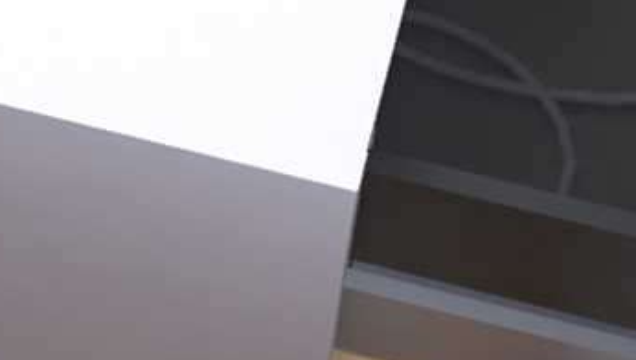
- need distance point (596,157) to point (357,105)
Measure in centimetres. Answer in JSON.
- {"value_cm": 16.8}
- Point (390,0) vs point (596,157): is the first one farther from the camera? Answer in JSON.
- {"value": false}
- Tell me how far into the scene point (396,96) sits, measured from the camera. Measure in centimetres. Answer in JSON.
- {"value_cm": 66.8}
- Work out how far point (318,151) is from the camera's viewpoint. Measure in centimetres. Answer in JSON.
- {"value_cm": 51.9}
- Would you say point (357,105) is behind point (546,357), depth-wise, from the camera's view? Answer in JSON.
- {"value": false}
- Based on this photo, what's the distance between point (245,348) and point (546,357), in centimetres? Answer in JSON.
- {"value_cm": 12.7}
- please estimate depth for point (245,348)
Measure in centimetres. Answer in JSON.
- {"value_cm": 72.9}
